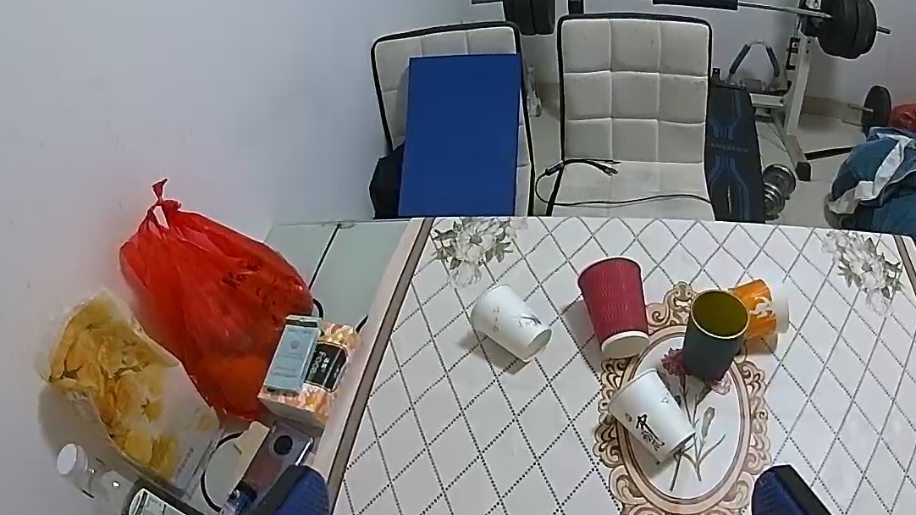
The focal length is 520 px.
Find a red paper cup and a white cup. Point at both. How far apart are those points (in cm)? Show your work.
Red paper cup: pixel (610, 285), depth ~ 64.1 cm
White cup: pixel (502, 316), depth ~ 64.1 cm
Difference across the image ~ 14.0 cm
Depth difference = 64.1 - 64.1 = 0.0 cm
Straight-line distance = sqrt(difference across the image**2 + depth difference**2) = sqrt(14.0**2 + 0.0**2) = 14.0 cm
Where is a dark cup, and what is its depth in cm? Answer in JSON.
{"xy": [719, 319], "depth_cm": 58.8}
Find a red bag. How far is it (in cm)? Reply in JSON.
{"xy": [216, 293], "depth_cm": 58.4}
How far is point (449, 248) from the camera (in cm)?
80.7
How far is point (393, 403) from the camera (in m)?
0.643
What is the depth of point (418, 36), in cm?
119.0
